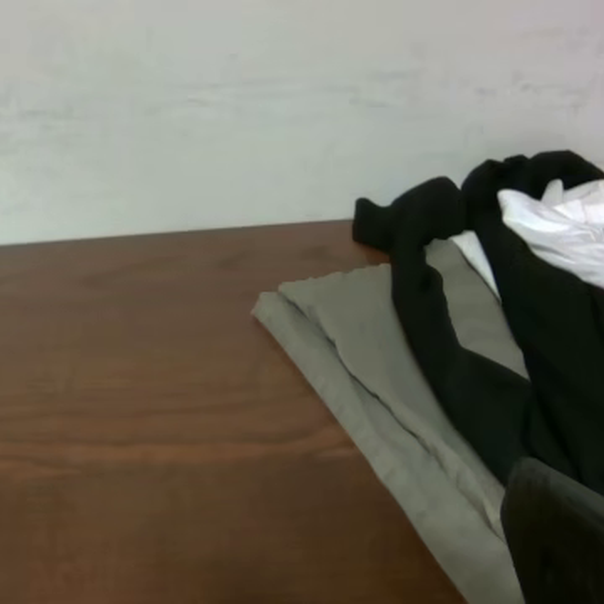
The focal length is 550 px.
**Question:** How far to go forward till I'm level with the cloth at [329, 319]?
**Answer:** roughly 29.5 centimeters

**Question:** If I wanted my jaws lined up with the cloth at [329, 319], how far would I slide sideways?
**Answer:** 6.8 centimeters to the right

